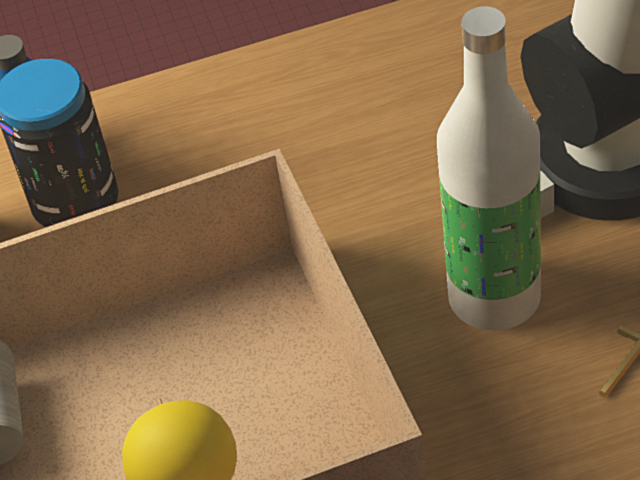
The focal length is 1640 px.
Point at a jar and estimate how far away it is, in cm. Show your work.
Pixel: (55, 141)
Endpoints: (10, 153), (98, 123)
Span in the image = √((98 − 10)² + (153 − 123)²) = 93 px
Real span ≈ 7.8 cm
Distance from the camera = focal length × real span / span in the image = 1640 × 7.8 / 93 = 137.5 cm
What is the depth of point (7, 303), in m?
1.329
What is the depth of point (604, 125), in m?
1.296
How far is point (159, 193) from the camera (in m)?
1.302
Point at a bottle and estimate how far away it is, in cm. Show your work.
Pixel: (490, 186)
Endpoints: (439, 168), (539, 167)
Span in the image = √((539 − 439)² + (168 − 167)²) = 100 px
Real span ≈ 7.4 cm
Distance from the camera = focal length × real span / span in the image = 1640 × 7.4 / 100 = 121.4 cm
